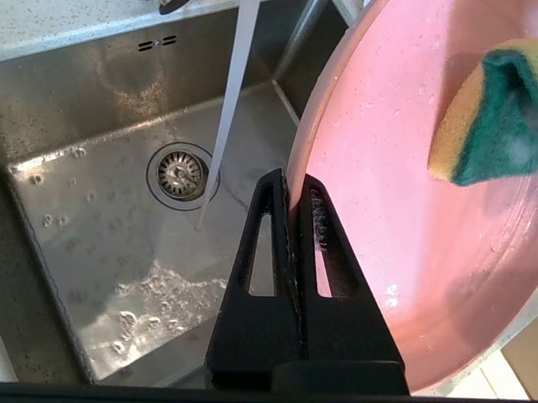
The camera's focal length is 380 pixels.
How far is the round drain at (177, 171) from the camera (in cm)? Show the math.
Physical size ≈ 11.6 cm
Opposite edges: (172, 208), (182, 142)
Size in the image = √((182 - 172)² + (208 - 142)²) = 67 px
Distance = focal length · physical size / size in the image = 380 · 11.6 / 67 = 65.8 cm
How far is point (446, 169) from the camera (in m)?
0.172
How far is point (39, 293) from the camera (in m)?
0.461
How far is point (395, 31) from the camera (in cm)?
13.8
